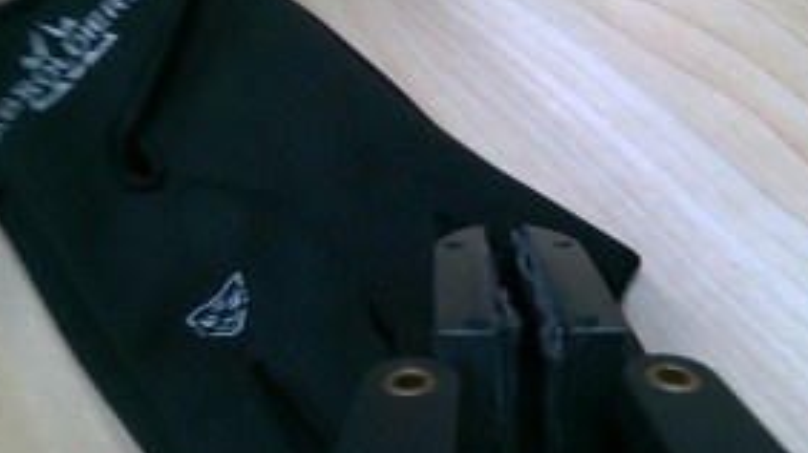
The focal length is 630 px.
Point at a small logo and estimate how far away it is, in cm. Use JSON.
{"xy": [216, 308], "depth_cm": 16.7}
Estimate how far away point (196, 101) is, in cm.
17.9
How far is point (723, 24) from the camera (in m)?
0.184
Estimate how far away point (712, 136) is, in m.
0.172
